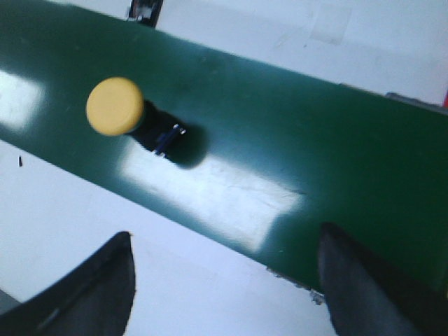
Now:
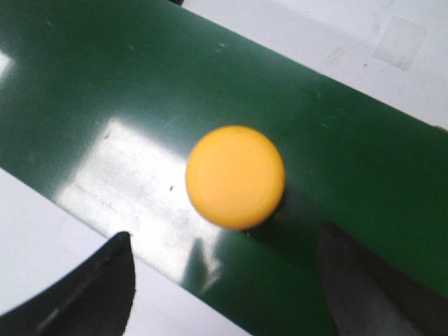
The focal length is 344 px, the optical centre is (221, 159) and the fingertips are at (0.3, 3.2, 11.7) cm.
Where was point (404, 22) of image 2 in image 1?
[332, 7]
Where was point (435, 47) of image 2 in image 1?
[360, 22]
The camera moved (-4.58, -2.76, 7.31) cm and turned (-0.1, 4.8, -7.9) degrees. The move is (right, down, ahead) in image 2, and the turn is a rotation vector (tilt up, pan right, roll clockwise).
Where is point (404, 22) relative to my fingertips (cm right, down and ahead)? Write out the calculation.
Same point in image 1: (332, 7)
Lens distortion: small
Without the rotation = (332, 7) rotated by (0.1, -4.8, 7.9) degrees = (320, 24)
Parallax in x = 320 − 404 = -84 px
Pixels from centre = 320 − 221 = 99 px
Depth = (focal length × move right − pixels from centre × move ahead) ÷ parallax = (344 × (-4.58) − 99 × 7.31) ÷ (-84) = (-1575.52 − 723.69) ÷ (-84) = -2299.21 ÷ (-84) = 27.4 cm
Right of the camera ≈ 14.4 cm
Down from the camera ≈ -10.9 cm
Offset = (right, down, depth) − fingertips = (14.4, -10.9, 27.4) − (0.3, 3.2, 11.7) = (14.1, -14.1, 15.7) cm
Would the fingertips close on that exact spot? no
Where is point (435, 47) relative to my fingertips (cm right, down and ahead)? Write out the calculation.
Same point in image 1: (360, 22)
Lens distortion: small
Without the rotation = (360, 22) rotated by (0.1, -4.8, 7.9) degrees = (344, 43)
Parallax in x = 344 − 435 = -91 px
Pixels from centre = 344 − 221 = 123 px
Depth = (focal length × move right − pixels from centre × move ahead) ÷ parallax = (344 × (-4.58) − 123 × 7.31) ÷ (-91) = (-1575.52 − 899.13) ÷ (-91) = -2474.65 ÷ (-91) = 27.2 cm
Right of the camera ≈ 16.7 cm
Down from the camera ≈ -8.9 cm
Offset = (right, down, depth) − fingertips = (16.7, -8.9, 27.2) − (0.3, 3.2, 11.7) = (16.4, -12.1, 15.5) cm
Would the fingertips close on that exact spot? no
